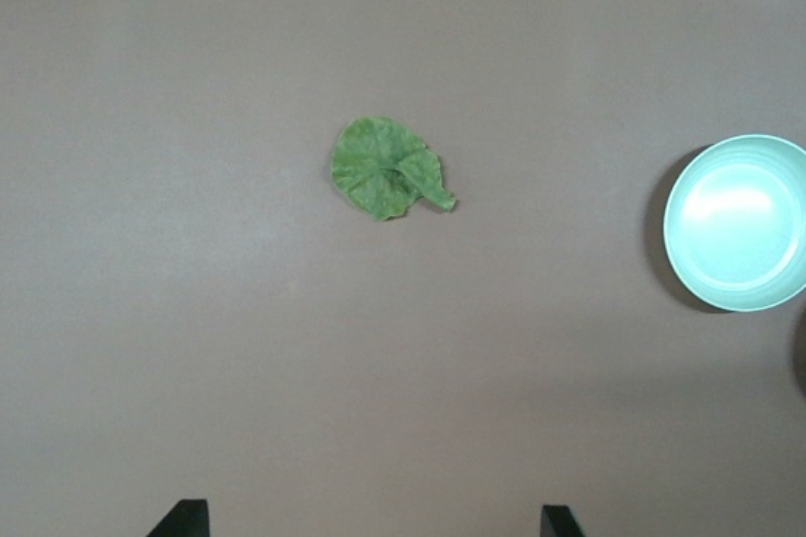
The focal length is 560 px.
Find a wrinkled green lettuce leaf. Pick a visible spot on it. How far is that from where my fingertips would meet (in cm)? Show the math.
Where the fingertips would meet: pixel (375, 532), depth ≈ 16.4 cm
Wrinkled green lettuce leaf: pixel (388, 169), depth ≈ 63.5 cm
Forward = object depth − fingertip depth = 63.5 − 16.4 = 47.1 cm
Right of the fingertips ≈ -1.5 cm
Down from the fingertips ≈ -23.2 cm
Straight-line distance = √(forward² + right² + down²) = √(47.1² + (-1.5)² + (-23.2)²) = 52.5 cm
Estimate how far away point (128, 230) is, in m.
0.65
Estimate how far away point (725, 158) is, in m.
0.64
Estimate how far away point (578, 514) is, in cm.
69.1
